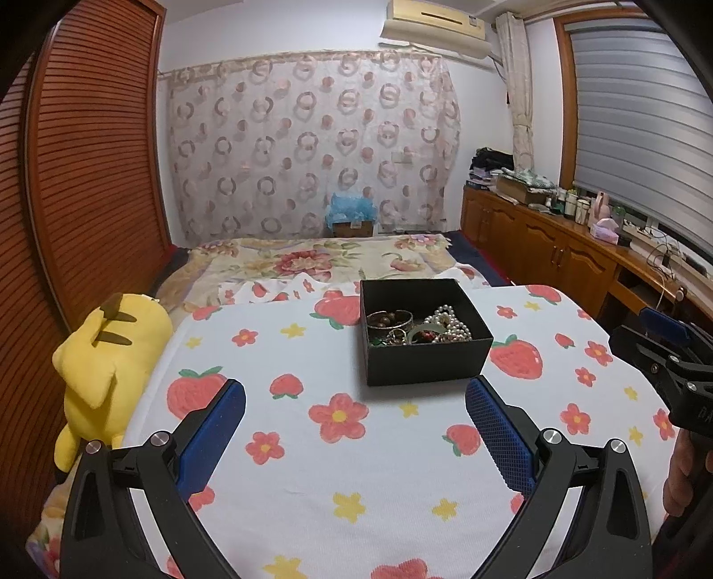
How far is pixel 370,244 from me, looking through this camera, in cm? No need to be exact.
139 cm
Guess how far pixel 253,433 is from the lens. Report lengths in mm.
223 mm
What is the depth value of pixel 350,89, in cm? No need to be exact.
159 cm
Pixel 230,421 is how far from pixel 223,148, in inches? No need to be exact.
86 in
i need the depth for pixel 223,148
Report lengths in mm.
1655 mm
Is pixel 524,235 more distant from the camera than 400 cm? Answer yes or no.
no
